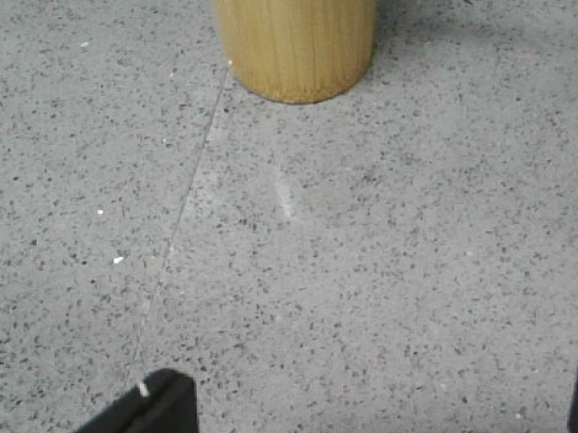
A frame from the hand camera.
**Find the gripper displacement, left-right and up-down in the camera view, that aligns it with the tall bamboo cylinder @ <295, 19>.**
37 millimetres to the left and 69 millimetres up

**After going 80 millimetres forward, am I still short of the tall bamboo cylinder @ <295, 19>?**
yes

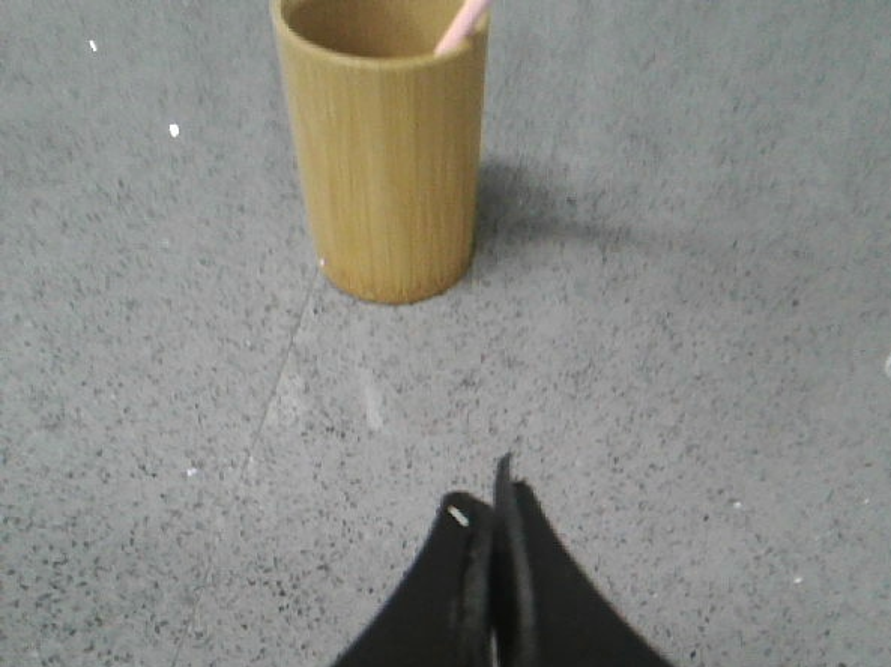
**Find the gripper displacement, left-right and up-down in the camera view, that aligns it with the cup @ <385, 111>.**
37 millimetres to the left and 55 millimetres up

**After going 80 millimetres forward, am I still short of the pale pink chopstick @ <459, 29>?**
yes

